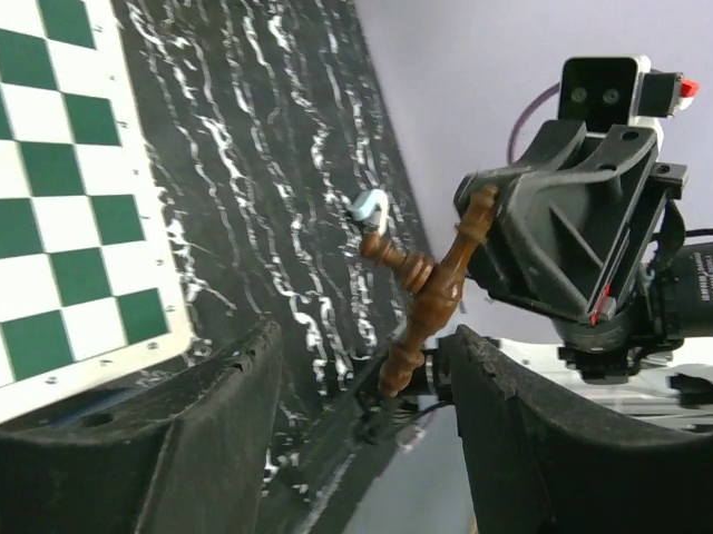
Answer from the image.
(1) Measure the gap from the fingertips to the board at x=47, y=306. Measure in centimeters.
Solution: 25.7
